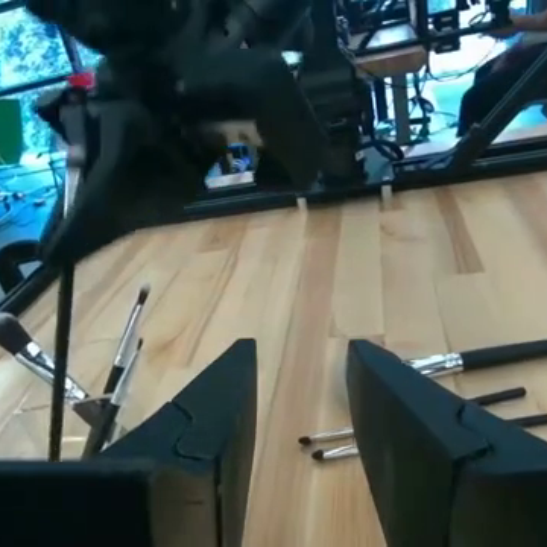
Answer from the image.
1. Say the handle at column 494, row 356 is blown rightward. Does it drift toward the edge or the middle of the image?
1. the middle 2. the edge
2
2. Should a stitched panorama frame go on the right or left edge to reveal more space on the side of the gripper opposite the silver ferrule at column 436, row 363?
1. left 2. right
1
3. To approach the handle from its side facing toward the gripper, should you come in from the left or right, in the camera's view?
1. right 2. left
2
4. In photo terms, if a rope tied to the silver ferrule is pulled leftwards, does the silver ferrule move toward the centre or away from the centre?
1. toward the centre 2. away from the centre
1
